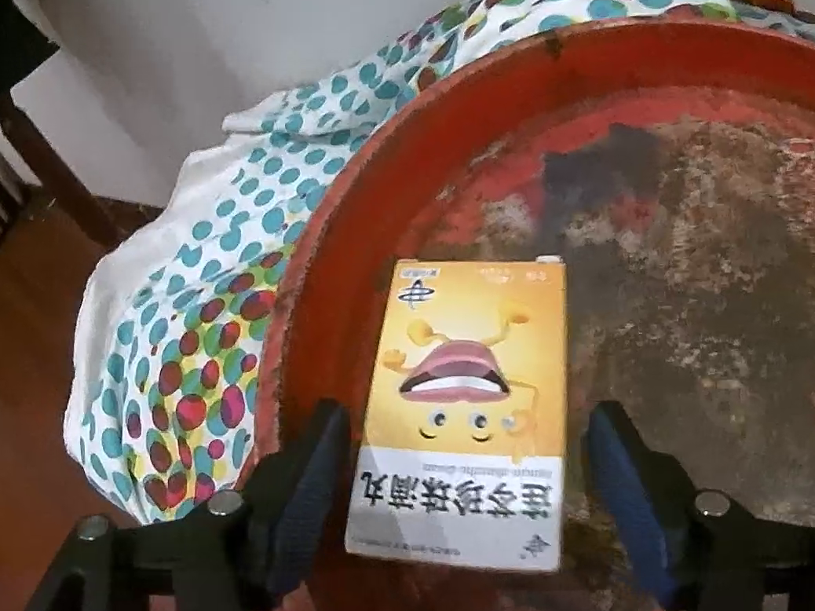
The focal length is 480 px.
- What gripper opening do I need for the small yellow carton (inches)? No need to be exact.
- Roughly 2in
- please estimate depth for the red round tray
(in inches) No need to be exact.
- Roughly 6in
